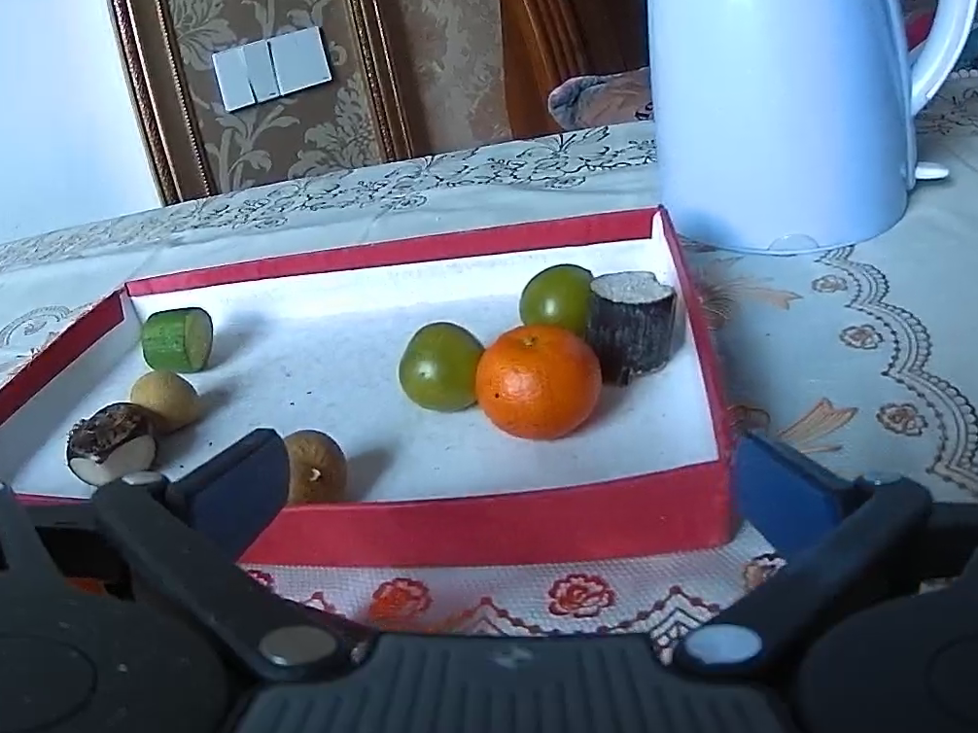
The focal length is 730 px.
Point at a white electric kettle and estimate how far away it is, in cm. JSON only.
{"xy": [788, 94], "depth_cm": 33.4}
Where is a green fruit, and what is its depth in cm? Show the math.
Pixel: (437, 366)
Endpoints: (433, 409), (446, 322)
Apparent span = √((446 - 433)² + (409 - 322)²) = 88 px
Real span ≈ 3.3 cm
Depth = focal length × real span / apparent span = 730 × 3.3 / 88 = 27.4 cm
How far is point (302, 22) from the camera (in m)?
1.030
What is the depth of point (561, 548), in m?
0.190
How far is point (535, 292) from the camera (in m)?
0.294
